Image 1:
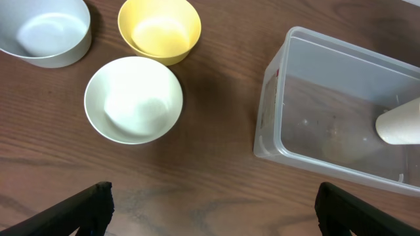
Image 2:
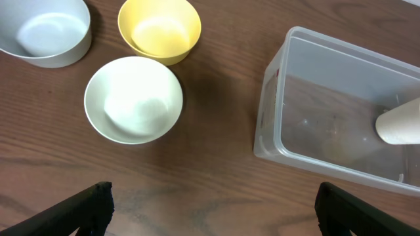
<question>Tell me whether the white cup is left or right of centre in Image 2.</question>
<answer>right</answer>
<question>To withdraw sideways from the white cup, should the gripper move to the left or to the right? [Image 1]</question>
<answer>left</answer>
